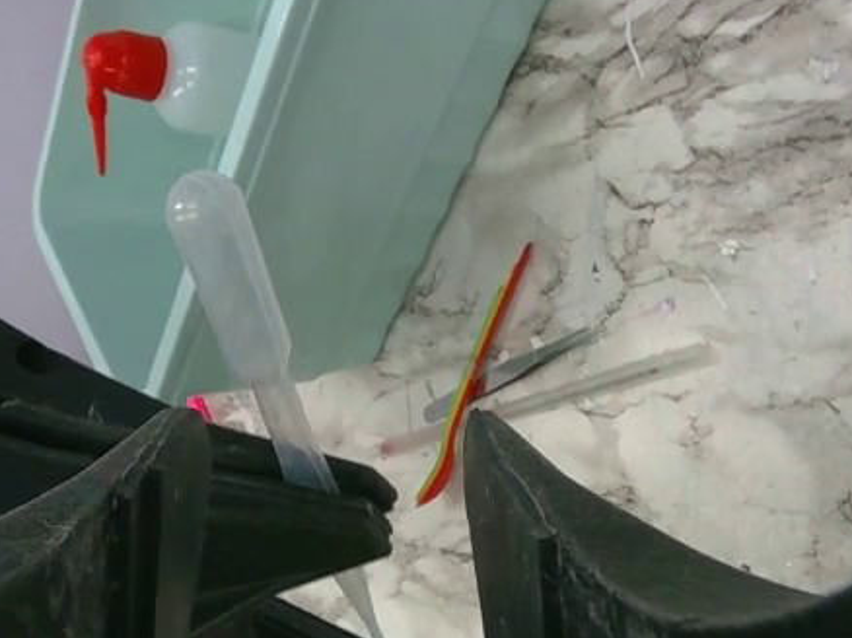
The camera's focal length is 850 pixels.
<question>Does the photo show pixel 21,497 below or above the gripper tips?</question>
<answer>below</answer>
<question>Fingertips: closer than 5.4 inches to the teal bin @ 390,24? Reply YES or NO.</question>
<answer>NO</answer>
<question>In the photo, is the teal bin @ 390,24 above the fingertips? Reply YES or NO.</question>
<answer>YES</answer>
